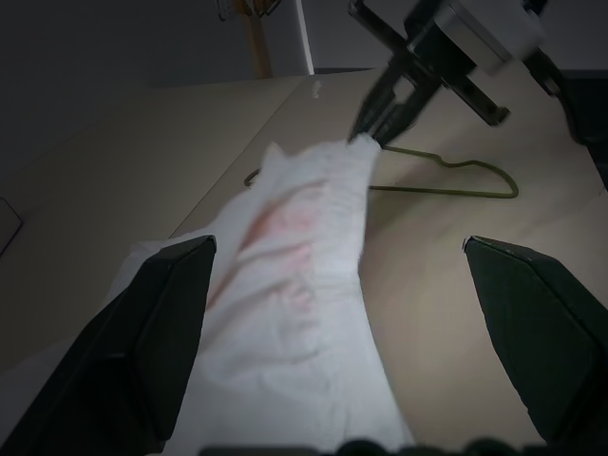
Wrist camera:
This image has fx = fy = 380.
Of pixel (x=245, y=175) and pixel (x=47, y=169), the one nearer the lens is pixel (x=245, y=175).
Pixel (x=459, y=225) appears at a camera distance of 29.1 cm.
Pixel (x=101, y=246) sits 36.7 cm from the camera.
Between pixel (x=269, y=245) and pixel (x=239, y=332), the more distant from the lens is pixel (x=269, y=245).
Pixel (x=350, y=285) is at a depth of 24.7 cm.
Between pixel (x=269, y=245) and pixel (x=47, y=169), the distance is 46.5 cm.
